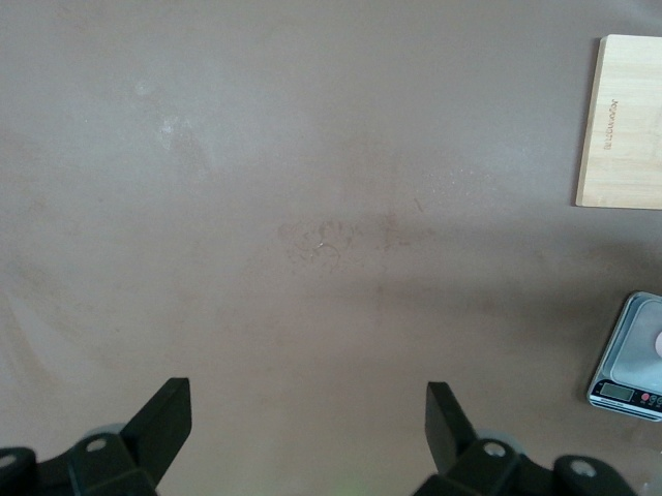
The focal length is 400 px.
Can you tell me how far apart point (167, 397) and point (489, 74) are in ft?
1.97

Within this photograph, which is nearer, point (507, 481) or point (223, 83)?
point (507, 481)

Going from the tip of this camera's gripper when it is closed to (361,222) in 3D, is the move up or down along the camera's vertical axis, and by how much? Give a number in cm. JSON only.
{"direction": "up", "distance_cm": 10.7}

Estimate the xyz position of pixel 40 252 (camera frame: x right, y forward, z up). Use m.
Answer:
(-0.435, 0.589, 0.000)

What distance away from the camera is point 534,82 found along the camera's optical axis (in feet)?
1.89

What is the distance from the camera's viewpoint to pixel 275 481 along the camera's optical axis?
684 millimetres

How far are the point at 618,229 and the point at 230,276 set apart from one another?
0.61 meters

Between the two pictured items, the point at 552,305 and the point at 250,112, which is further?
the point at 552,305

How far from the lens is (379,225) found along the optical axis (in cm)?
60.5

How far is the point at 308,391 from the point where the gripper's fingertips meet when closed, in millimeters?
517

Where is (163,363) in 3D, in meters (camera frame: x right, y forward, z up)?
(-0.270, 0.632, -0.176)

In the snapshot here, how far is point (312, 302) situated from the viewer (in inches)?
24.57

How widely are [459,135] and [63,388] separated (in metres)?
0.73

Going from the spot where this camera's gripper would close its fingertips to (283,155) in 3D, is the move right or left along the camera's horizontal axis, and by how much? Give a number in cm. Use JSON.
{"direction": "left", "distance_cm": 6.2}

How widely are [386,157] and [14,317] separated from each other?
61.2 centimetres

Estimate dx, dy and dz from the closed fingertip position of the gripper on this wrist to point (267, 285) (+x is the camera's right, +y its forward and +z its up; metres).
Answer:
(-0.092, 0.451, 0.011)

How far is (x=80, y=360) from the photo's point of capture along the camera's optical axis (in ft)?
2.05

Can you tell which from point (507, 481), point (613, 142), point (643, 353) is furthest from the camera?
point (643, 353)

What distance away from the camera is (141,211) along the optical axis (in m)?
0.58

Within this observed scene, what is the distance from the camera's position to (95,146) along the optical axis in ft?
1.85

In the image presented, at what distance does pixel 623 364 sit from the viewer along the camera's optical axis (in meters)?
0.63

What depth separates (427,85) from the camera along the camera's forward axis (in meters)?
0.57

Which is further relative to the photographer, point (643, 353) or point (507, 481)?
point (643, 353)

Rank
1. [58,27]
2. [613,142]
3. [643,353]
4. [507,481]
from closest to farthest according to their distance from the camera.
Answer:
1. [507,481]
2. [58,27]
3. [613,142]
4. [643,353]

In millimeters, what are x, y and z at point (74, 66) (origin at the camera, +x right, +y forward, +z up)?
(-354, 543, 254)

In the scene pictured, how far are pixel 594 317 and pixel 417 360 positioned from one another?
29.9 centimetres

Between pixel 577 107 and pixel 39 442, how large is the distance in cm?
99.1
